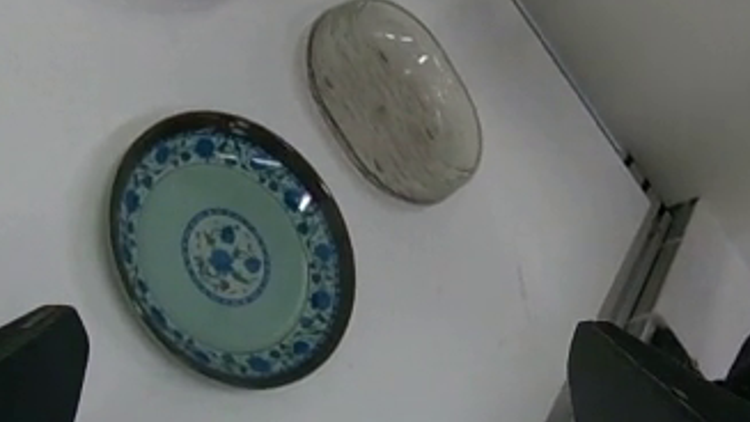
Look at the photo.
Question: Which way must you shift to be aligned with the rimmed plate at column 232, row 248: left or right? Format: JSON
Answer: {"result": "left"}

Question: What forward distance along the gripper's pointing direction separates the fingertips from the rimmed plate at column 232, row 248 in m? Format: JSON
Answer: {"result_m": 0.216}

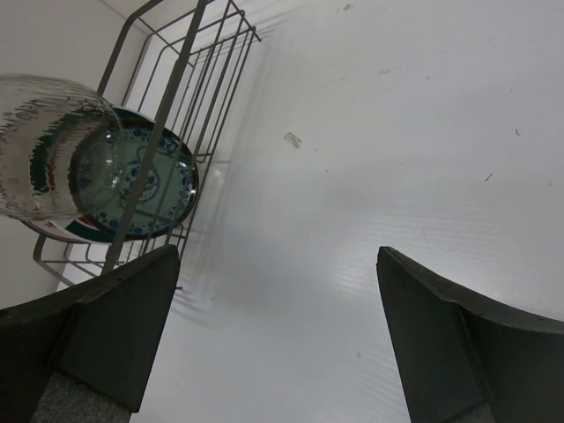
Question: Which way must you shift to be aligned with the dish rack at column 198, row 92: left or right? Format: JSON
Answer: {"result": "left"}

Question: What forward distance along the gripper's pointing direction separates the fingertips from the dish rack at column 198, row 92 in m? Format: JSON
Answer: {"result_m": 0.383}

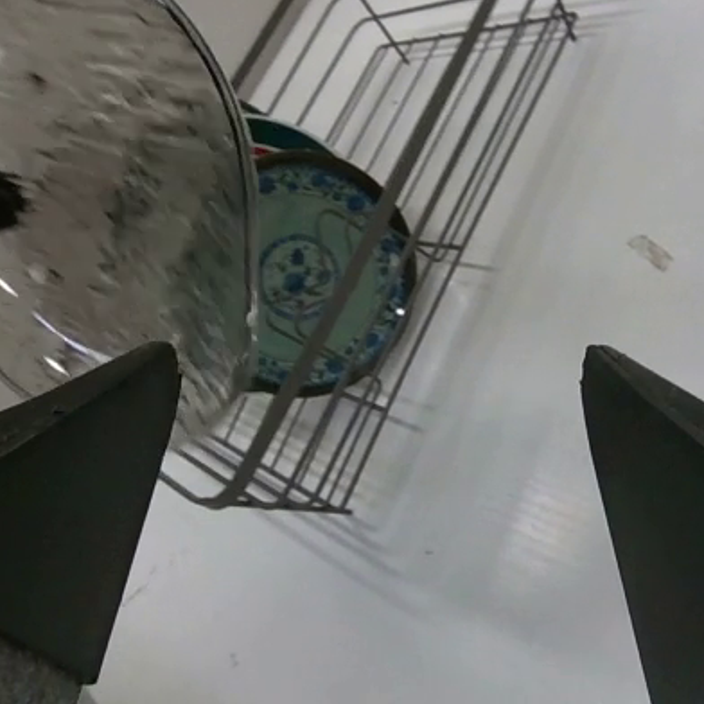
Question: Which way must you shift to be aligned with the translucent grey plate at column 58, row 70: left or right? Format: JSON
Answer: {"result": "left"}

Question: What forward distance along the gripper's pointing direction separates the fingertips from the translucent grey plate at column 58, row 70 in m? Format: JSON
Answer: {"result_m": 0.099}

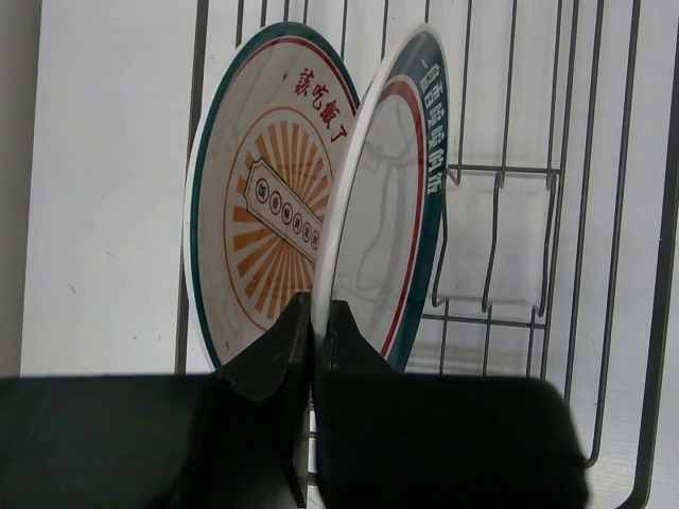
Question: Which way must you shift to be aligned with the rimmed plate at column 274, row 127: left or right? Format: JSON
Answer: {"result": "left"}

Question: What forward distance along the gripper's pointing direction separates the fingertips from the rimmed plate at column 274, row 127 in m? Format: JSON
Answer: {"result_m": 0.103}

